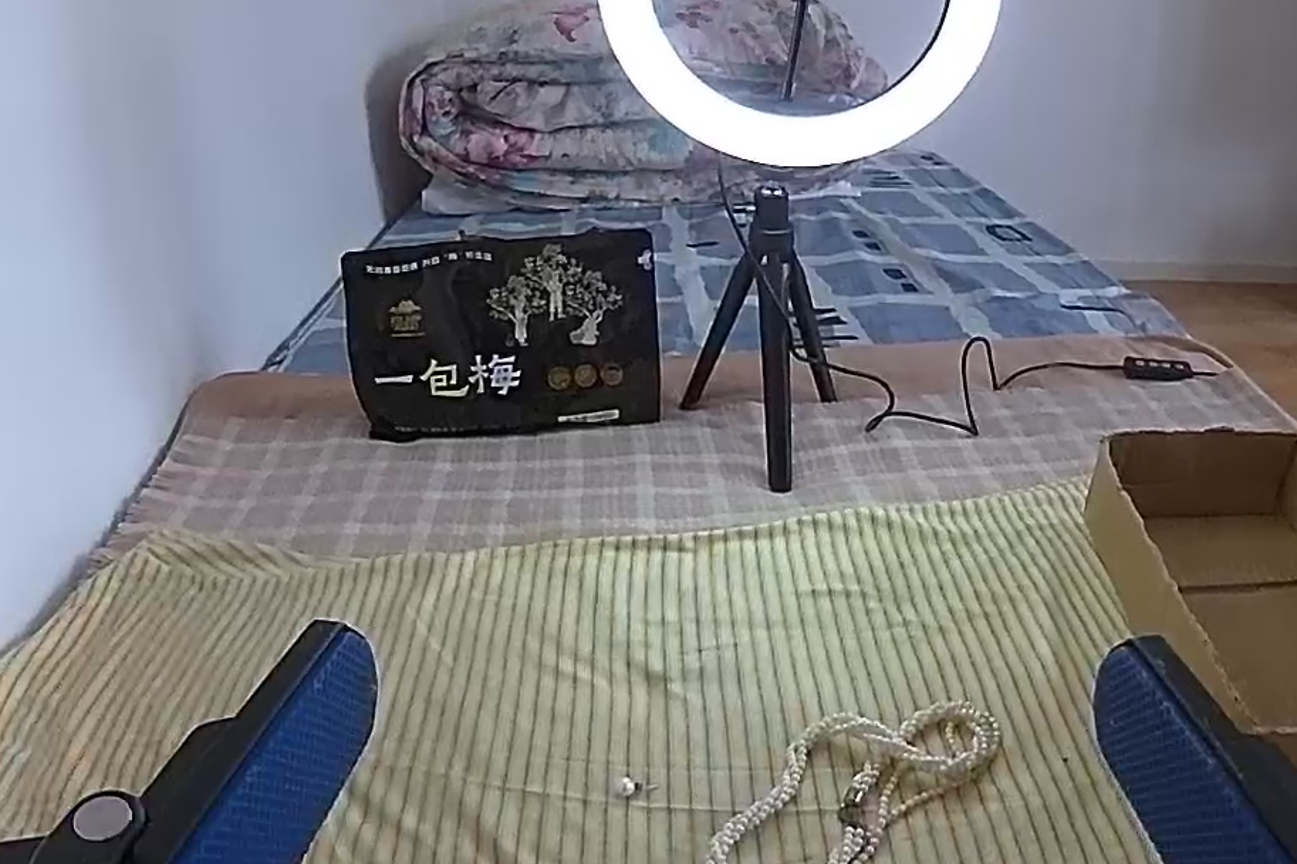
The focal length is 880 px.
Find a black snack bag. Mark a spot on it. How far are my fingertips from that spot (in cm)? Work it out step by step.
Where the fingertips would meet: at (723, 615), depth: about 13.1 cm
Black snack bag: at (473, 333), depth: about 62.0 cm
Ahead = object depth - fingertip depth = 62.0 - 13.1 = 48.9 cm
Right of the fingertips: about -18.2 cm
Down from the fingertips: about -7.4 cm
Straight-line distance = sqrt(ahead^2 + right^2 + down^2) = sqrt(48.9^2 + (-18.2)^2 + (-7.4)^2) = 52.7 cm
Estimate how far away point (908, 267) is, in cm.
106.1
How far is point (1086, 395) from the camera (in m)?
0.701
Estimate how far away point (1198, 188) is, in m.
1.879
